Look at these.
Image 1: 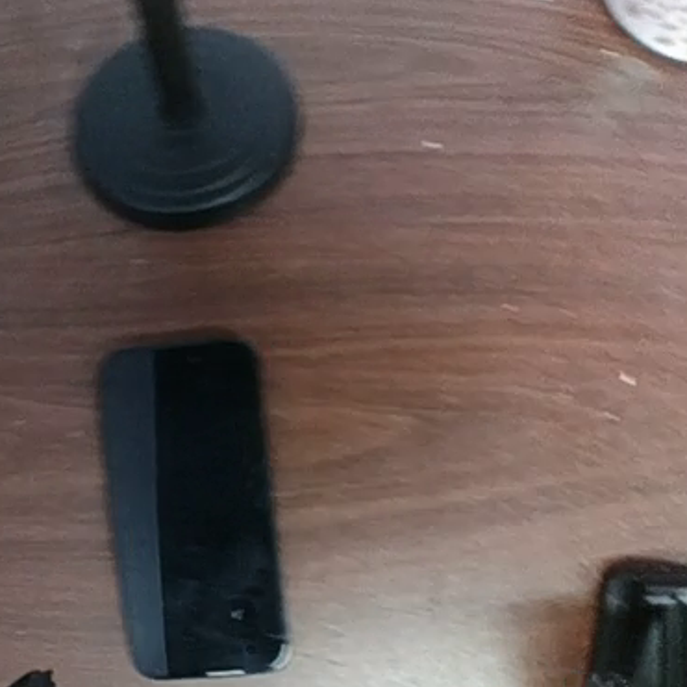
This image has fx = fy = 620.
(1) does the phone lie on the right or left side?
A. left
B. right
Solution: A. left
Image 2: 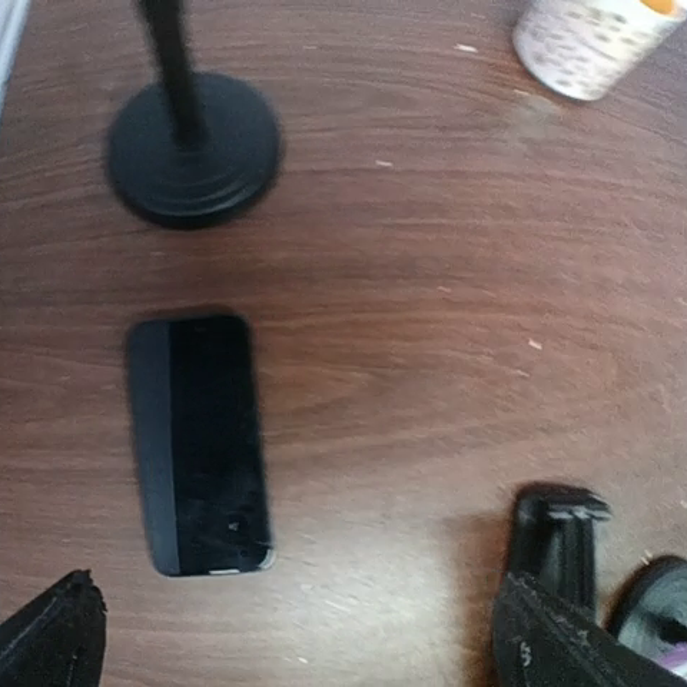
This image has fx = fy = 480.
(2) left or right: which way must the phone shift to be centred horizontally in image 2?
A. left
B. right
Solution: B. right
